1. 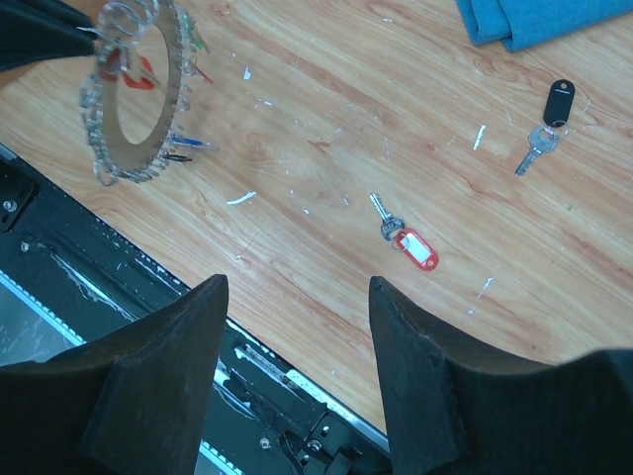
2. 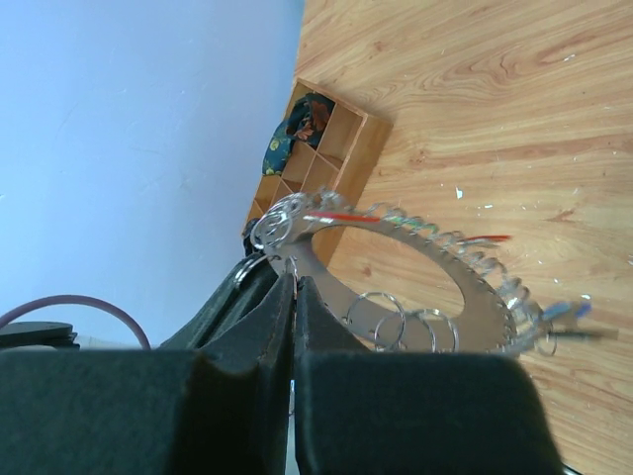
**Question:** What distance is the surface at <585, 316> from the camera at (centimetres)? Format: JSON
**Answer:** {"result_cm": 31.1}

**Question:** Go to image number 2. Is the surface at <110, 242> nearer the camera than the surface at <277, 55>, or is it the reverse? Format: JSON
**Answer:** {"result": "surface at <110, 242>"}

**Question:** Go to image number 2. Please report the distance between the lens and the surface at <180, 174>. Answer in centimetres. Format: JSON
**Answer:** {"result_cm": 79.6}

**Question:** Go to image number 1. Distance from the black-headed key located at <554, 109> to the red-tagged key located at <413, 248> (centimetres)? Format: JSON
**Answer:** {"result_cm": 18.9}

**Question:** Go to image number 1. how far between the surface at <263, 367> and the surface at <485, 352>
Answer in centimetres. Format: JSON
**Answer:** {"result_cm": 34.7}

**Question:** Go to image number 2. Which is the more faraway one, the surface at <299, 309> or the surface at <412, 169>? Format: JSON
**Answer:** {"result": "surface at <412, 169>"}

